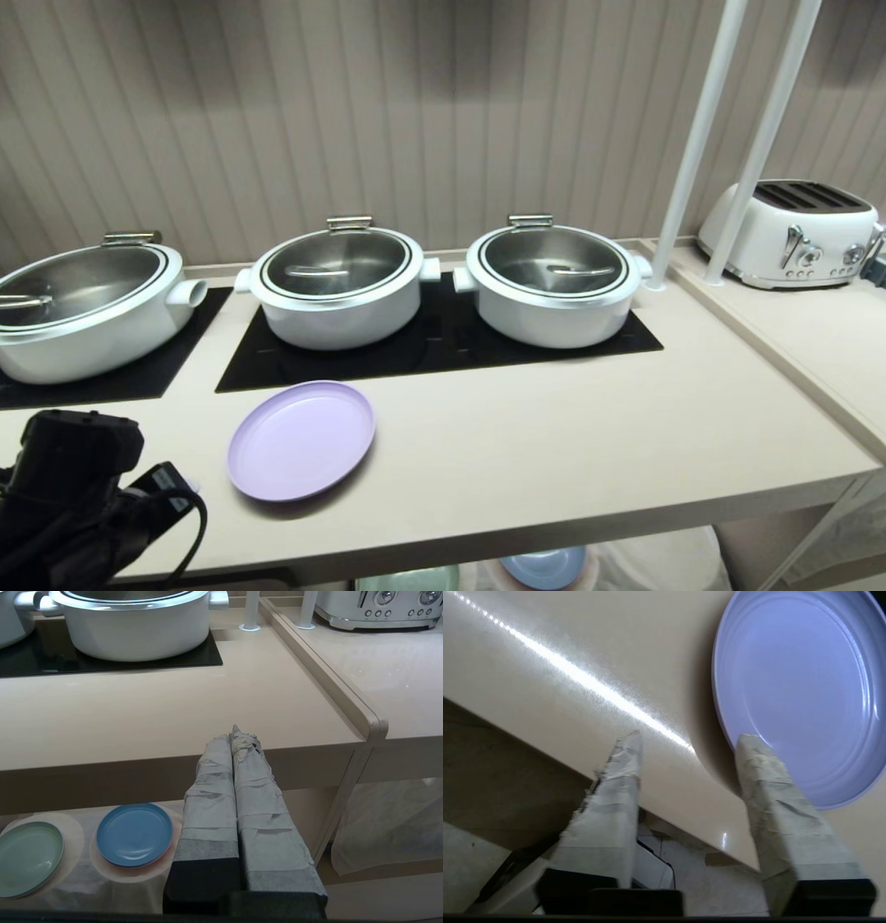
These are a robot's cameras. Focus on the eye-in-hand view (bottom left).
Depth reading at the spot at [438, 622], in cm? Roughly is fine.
82
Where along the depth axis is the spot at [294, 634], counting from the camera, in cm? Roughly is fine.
66
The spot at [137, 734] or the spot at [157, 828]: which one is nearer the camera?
spot at [137, 734]
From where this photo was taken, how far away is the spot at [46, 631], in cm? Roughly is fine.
71
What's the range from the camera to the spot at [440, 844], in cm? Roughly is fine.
84
